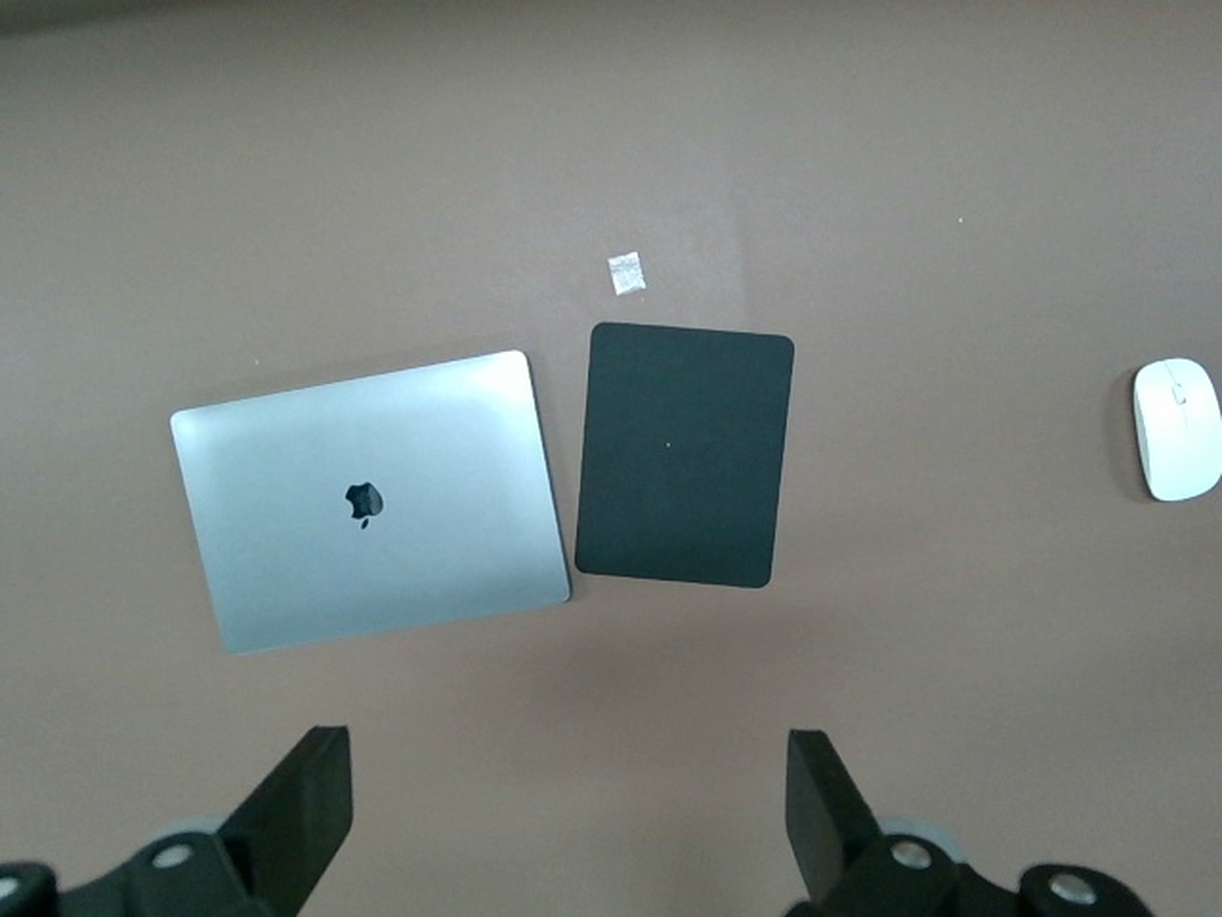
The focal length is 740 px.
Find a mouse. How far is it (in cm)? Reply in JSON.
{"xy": [1177, 415], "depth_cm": 57.4}
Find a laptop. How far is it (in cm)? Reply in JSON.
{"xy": [371, 505], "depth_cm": 60.0}
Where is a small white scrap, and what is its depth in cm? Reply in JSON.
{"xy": [625, 266], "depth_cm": 58.3}
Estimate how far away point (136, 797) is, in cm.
66.3
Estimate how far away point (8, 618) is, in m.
0.65
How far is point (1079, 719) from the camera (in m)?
0.62
